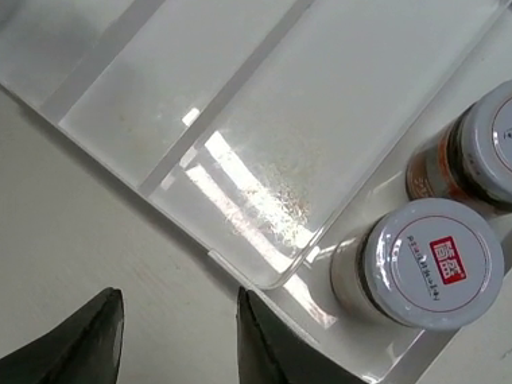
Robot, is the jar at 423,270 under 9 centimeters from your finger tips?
no

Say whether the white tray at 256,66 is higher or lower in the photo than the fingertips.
higher

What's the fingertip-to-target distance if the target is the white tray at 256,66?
about 0.245 meters

